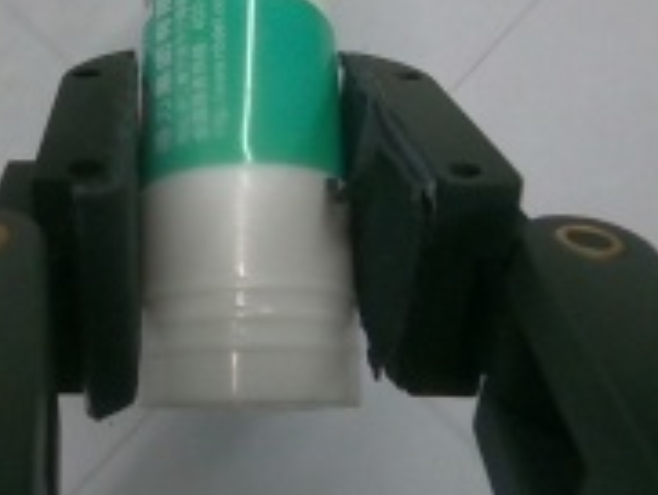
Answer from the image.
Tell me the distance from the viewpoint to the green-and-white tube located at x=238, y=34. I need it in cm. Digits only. 8.6
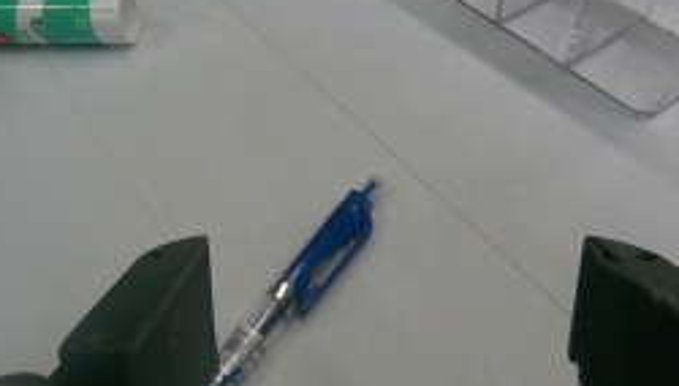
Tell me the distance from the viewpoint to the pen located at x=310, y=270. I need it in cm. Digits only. 19.6
